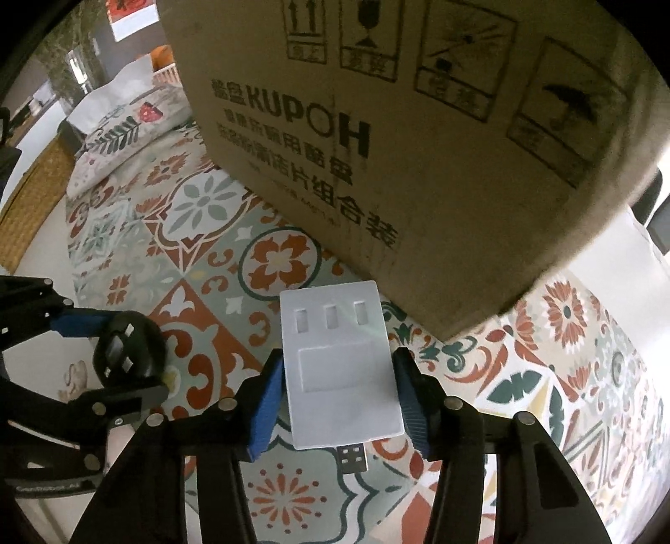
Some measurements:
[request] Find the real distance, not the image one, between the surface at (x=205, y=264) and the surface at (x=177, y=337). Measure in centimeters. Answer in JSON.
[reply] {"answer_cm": 5}
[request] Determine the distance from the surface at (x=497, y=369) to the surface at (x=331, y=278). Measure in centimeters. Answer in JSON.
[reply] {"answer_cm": 11}
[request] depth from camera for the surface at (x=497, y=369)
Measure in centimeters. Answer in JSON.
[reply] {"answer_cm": 12}
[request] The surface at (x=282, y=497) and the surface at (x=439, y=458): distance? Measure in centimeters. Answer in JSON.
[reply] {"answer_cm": 9}
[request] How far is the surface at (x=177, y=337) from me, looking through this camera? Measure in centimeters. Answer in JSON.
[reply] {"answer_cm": 13}
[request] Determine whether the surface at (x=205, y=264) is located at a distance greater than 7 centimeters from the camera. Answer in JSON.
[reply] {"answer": true}
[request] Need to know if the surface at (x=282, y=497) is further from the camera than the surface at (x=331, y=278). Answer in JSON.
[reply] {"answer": false}
